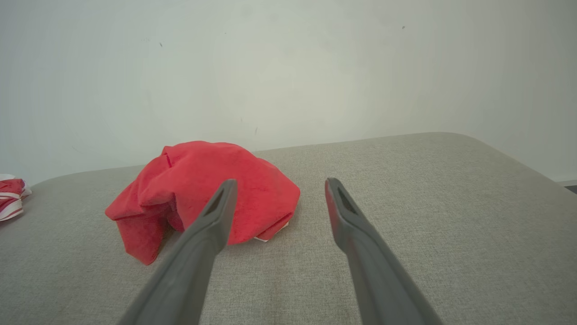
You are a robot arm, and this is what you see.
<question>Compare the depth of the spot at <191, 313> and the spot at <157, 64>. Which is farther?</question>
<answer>It would be the spot at <157, 64>.</answer>
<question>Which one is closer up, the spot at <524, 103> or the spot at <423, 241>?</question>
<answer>Looks like the spot at <423, 241>.</answer>
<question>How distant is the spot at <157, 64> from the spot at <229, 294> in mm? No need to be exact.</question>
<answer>About 604 mm.</answer>
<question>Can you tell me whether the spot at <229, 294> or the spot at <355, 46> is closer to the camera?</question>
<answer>It's the spot at <229, 294>.</answer>
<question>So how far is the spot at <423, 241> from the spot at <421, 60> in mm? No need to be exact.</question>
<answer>I'd say 499 mm.</answer>
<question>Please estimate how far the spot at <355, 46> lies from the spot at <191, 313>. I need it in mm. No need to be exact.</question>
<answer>About 604 mm apart.</answer>
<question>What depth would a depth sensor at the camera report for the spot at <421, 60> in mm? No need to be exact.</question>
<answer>About 522 mm from the camera.</answer>
